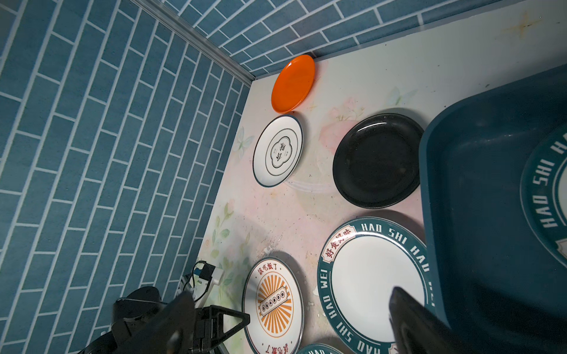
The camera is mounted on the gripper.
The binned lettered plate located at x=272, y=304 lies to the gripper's left.
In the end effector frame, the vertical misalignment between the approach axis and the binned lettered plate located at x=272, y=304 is 12 in down.
